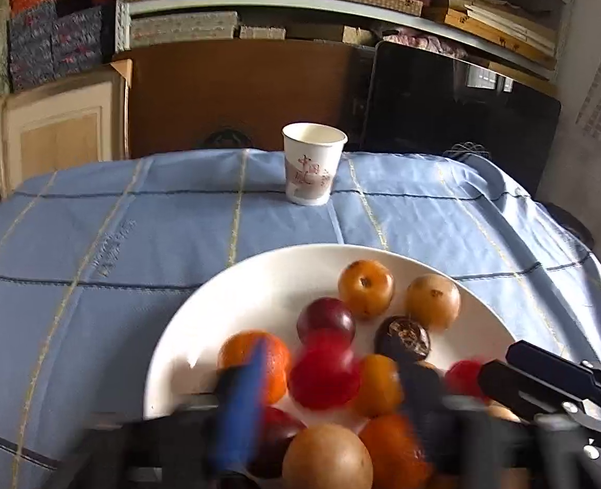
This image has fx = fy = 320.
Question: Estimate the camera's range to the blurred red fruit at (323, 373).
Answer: 13.6 cm.

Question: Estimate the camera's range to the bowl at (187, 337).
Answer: 19.1 cm.

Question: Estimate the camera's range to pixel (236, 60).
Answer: 96.9 cm.

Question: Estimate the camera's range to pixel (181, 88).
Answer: 98.4 cm.

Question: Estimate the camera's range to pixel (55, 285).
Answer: 24.3 cm.

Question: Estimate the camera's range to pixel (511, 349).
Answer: 14.3 cm.

